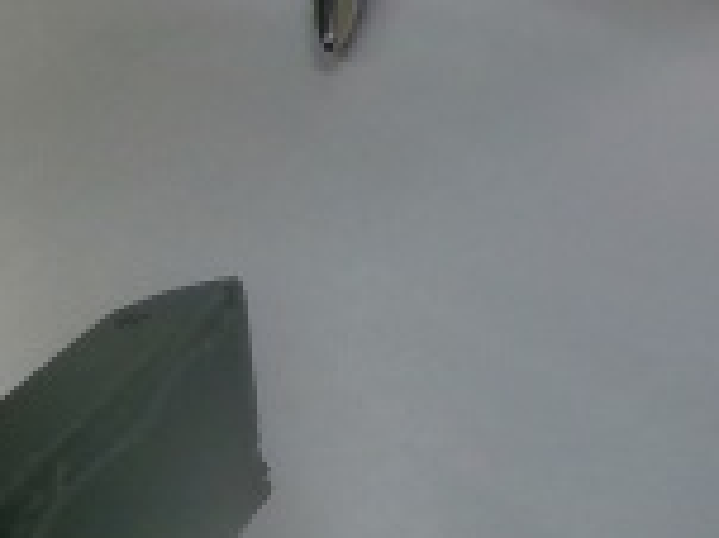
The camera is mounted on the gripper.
What depth would a depth sensor at the camera report for the point at column 407, row 188 in inches? Answer in JSON.
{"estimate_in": 7.5}
Which has the larger depth value, the point at column 26, row 449 or the point at column 588, row 335? Answer in JSON.
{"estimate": "point at column 588, row 335"}
From the camera, how far is the point at column 488, row 164 in inches? Answer in JSON.
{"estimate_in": 7.5}
Find how much deeper the point at column 249, row 116 is than the point at column 269, row 535 in this image. I need it in inches. Answer in JSON.
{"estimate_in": 2.4}
The point at column 269, row 535 to the point at column 21, row 530, how far in inches? Answer in JSON.
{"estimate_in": 3.4}
Let me know the depth of the point at column 21, row 530. I need it in inches. Answer in JSON.
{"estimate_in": 2.7}
